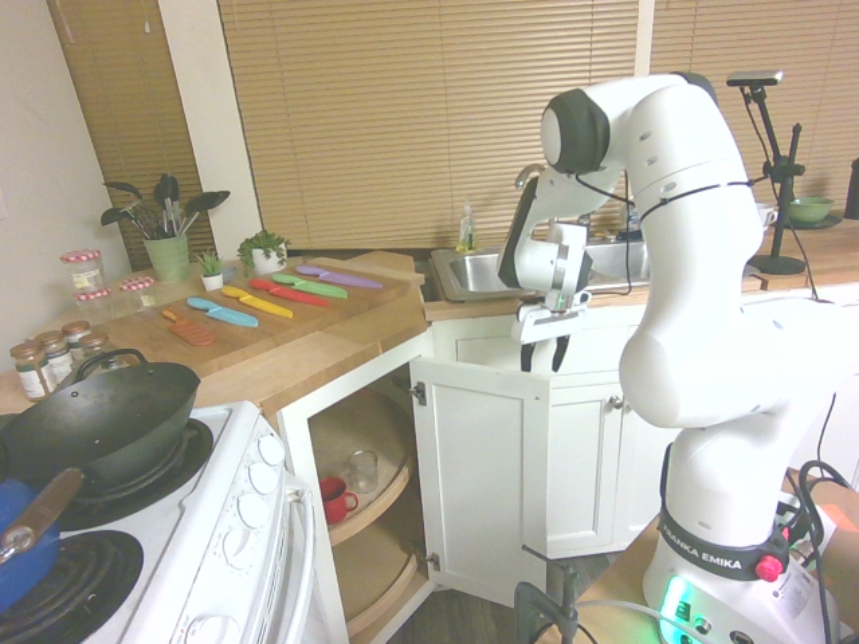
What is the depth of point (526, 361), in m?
1.170
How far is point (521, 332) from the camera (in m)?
1.107
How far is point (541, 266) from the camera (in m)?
0.997
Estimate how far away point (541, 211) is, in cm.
87.7
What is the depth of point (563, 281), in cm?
99.6
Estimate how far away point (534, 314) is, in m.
1.106
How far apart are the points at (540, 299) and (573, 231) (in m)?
0.160
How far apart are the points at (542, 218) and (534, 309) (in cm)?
26.3
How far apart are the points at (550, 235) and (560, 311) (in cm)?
16.6
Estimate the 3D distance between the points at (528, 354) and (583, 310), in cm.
16.3
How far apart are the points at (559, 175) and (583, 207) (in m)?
0.069
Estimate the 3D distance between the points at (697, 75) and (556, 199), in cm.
25.8
